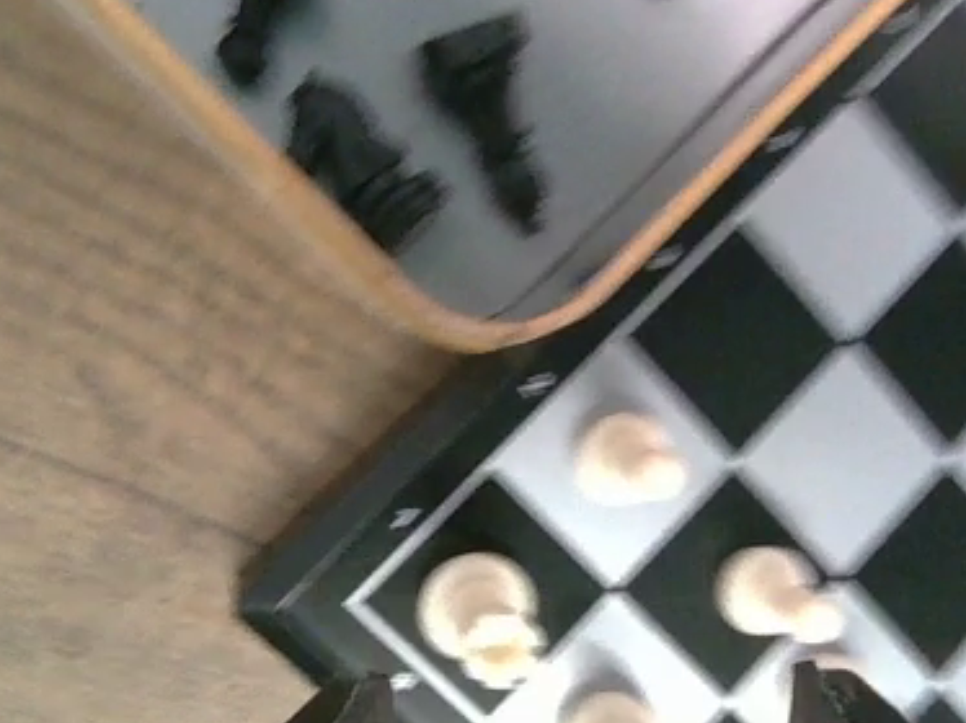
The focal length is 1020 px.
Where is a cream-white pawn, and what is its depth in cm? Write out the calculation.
Pixel: (479, 600)
Opposite edges: (437, 567), (535, 666)
Apparent span = sqrt((535 - 437)**2 + (666 - 567)**2) = 139 px
Physical span ~ 2.3 cm
Depth = focal length * physical span / apparent span = 1020 * 2.3 / 139 = 16.9 cm
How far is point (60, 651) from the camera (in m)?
0.172
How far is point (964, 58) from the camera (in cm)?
19.4
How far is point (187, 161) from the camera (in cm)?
17.3
